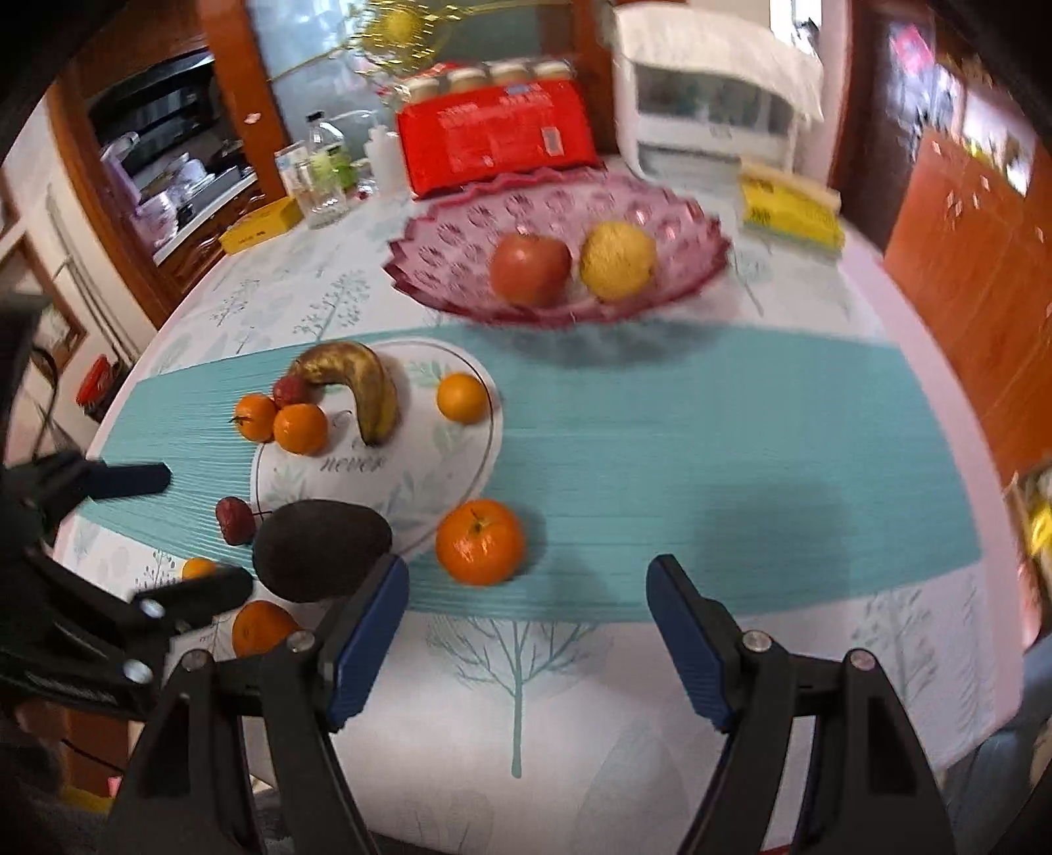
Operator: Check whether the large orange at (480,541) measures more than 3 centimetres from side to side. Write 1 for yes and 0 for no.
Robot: 1
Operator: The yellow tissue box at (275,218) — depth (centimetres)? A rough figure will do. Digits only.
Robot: 54
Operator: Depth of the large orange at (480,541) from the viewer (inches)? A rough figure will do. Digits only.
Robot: 7
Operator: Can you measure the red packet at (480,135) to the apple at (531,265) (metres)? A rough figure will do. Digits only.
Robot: 0.36
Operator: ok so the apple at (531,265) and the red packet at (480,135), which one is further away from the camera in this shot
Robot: red packet
